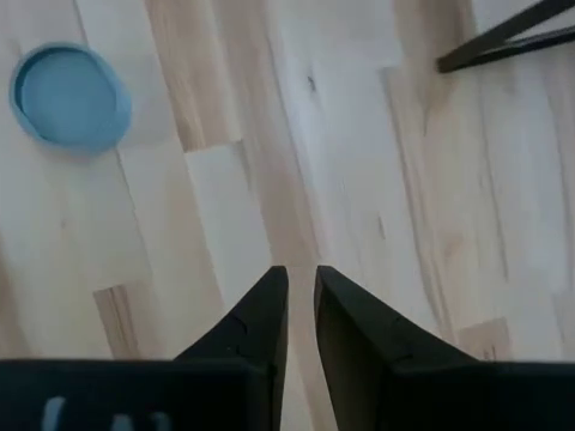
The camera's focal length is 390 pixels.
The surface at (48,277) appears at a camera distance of 264 millimeters.
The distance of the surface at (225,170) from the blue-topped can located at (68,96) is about 111 millimeters.
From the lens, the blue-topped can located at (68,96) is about 236 millimeters away.
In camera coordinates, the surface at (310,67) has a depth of 285 millimeters.
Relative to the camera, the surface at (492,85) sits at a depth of 309 millimeters.
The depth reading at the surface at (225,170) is 280 millimeters.
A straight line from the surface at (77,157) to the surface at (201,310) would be 140 millimeters long.
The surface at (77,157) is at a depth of 262 millimeters.
